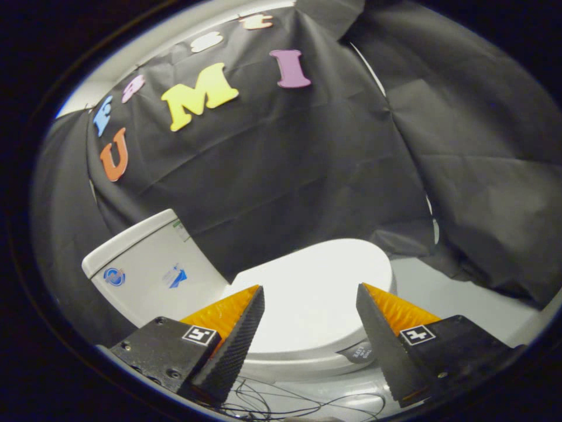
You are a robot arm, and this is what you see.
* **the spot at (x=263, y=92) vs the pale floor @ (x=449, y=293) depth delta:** 29.8 centimetres.
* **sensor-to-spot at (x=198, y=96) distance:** 74.1 centimetres.
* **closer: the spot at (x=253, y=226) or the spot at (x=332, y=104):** The spot at (x=332, y=104).
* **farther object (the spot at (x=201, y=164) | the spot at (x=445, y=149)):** The spot at (x=201, y=164).
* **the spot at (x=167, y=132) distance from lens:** 81.6 centimetres.
